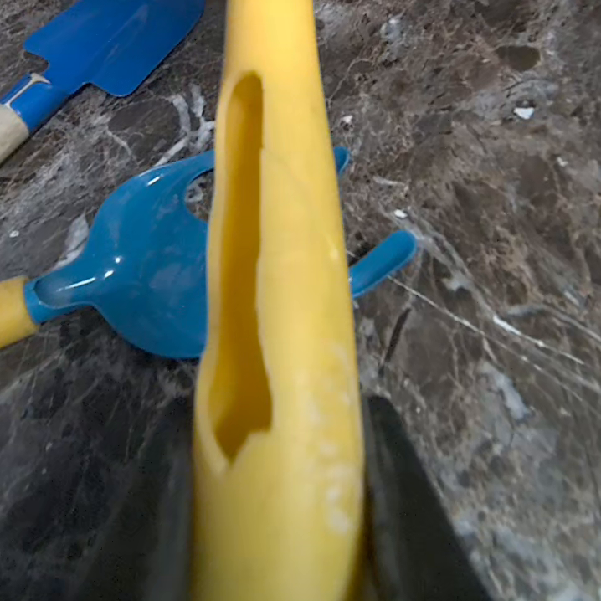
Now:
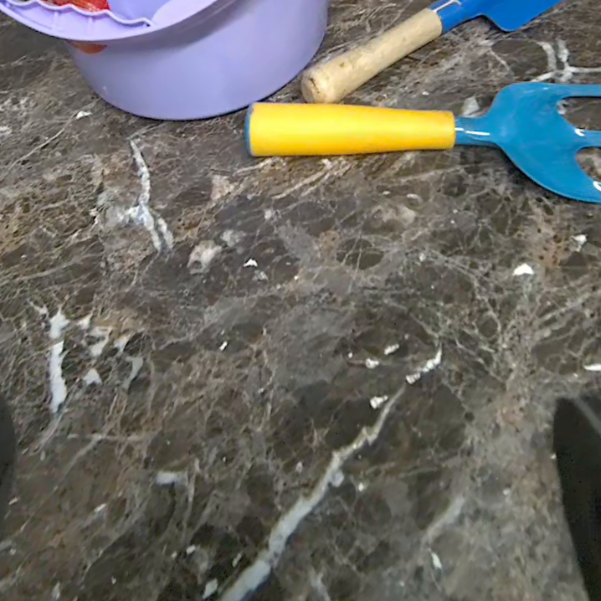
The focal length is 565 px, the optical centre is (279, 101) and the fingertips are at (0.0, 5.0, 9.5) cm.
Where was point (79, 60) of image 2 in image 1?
out of view
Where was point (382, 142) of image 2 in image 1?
out of view
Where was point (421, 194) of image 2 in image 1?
out of view
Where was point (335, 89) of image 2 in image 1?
out of view
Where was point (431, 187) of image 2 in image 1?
[13, 412]
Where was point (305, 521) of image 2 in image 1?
out of view
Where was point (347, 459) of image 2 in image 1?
out of view
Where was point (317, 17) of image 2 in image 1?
out of view
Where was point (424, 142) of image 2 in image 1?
out of view
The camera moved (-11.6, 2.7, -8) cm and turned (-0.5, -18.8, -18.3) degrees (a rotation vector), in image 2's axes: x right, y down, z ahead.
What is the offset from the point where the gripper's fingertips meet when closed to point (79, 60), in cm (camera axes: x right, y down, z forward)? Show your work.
Same point in image 1: out of view, so can't triangulate
Estimated depth ~ 30.5 cm
Right of the camera = (x - centre x) * depth / focal length = (79 - 279) * 30.5 / 565 = -10.8 cm
Down from the camera = (y - centre y) * depth / focal length = (60 - 101) * 30.5 / 565 = -2.2 cm
Offset = (right, down, depth) - fingertips = (-10.8, -2.2, 30.5) - (0.0, 5.0, 9.5) = (-10.8, -7.2, 21.0) cm
Would the fingertips close on that exact spot? no
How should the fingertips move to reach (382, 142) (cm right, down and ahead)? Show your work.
Same point in image 1: out of view, so can't triangulate
Estimated depth ~ 27.3 cm
Right of the camera ~ 5.0 cm
Down from the camera ~ 1.8 cm
Offset = (right, down, depth) - fingertips = (5.0, 1.8, 27.3) - (0.0, 5.0, 9.5) = (5.0, -3.2, 17.8) cm
Would the fingertips close on that exact spot? no
